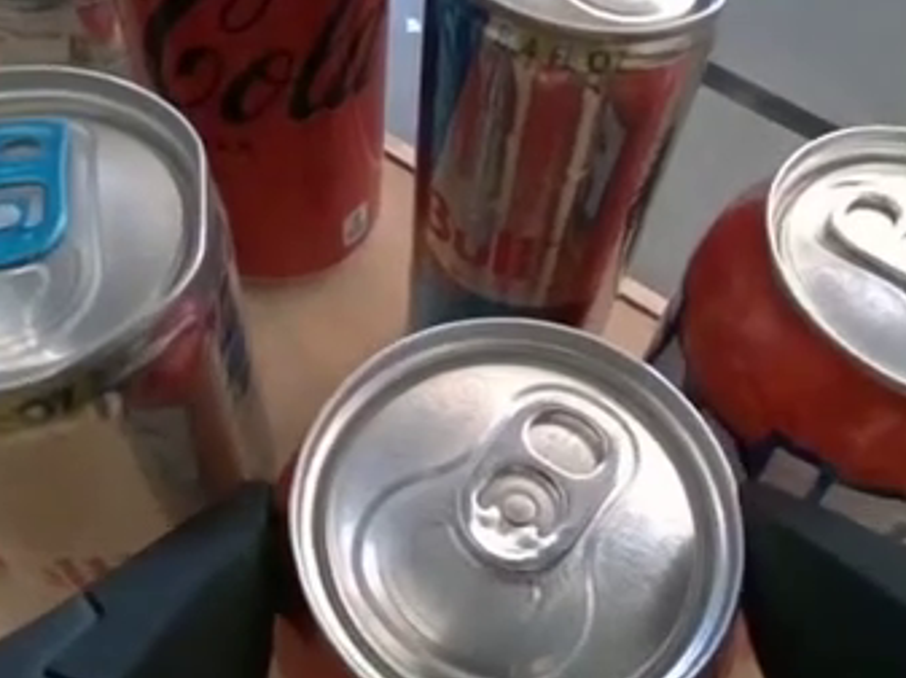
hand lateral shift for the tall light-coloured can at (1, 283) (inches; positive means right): -2.4
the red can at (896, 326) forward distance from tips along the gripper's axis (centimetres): 2.1
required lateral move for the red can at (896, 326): right
